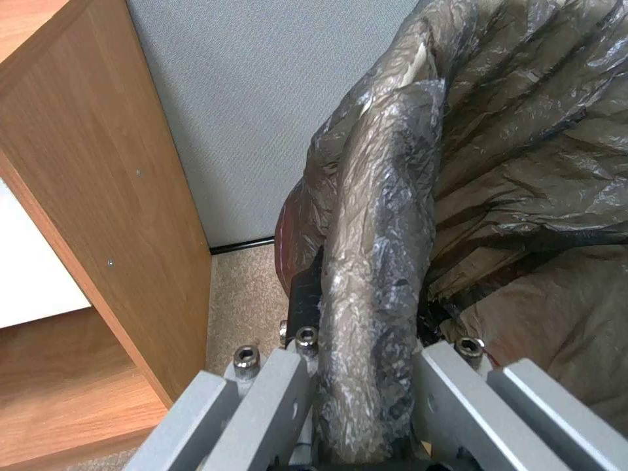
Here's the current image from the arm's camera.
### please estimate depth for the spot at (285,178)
around 56.3 centimetres

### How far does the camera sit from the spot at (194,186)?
around 55.4 centimetres

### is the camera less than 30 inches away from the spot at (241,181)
yes

